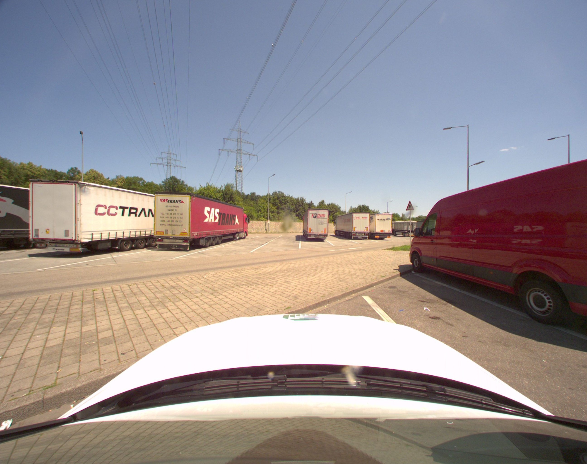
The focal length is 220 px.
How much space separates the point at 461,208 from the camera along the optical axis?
5704mm

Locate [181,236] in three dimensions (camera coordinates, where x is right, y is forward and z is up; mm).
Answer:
(-8019, 15180, -368)

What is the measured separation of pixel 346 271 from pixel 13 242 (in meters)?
22.3

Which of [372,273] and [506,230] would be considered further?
[372,273]

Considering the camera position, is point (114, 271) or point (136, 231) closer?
point (114, 271)

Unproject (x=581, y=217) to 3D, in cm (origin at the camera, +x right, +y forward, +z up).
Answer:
(399, 309, 19)

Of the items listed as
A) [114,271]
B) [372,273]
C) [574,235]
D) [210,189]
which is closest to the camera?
[574,235]

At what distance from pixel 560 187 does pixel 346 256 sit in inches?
338

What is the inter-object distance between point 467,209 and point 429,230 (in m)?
2.25

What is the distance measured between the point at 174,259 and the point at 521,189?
44.1 feet

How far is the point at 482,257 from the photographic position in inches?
190

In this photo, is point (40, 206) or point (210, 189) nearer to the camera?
point (40, 206)

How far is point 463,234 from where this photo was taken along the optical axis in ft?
18.1

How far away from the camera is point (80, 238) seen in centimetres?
1160

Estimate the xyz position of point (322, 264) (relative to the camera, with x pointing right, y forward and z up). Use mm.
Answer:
(1030, 8999, -1348)

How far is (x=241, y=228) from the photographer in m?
27.9

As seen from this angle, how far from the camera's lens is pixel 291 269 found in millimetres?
7724

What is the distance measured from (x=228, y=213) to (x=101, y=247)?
11202mm

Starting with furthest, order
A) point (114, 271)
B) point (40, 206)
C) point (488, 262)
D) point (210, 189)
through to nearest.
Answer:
point (210, 189), point (40, 206), point (114, 271), point (488, 262)

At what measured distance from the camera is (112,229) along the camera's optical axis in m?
13.5

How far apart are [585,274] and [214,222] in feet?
64.4

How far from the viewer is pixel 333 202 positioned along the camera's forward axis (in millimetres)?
74621

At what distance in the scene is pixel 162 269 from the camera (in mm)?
8477
